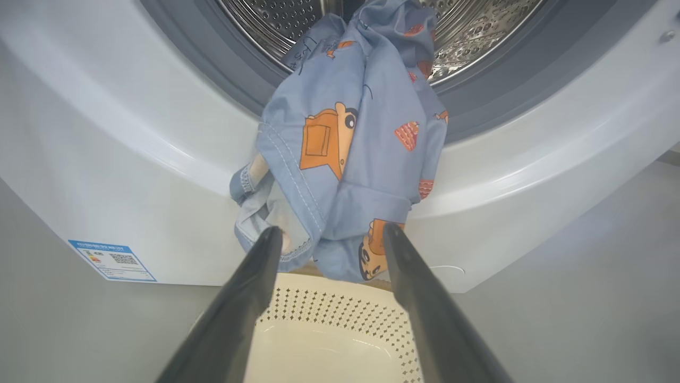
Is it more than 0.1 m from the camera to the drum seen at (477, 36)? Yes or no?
yes
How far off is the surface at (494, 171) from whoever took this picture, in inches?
9.9 in
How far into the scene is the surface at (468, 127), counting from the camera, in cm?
21.5 cm
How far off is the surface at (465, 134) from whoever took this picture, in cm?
22.1 cm
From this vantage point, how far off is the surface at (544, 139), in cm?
22.7 cm
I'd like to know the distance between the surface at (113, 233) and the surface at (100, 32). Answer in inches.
8.4 in
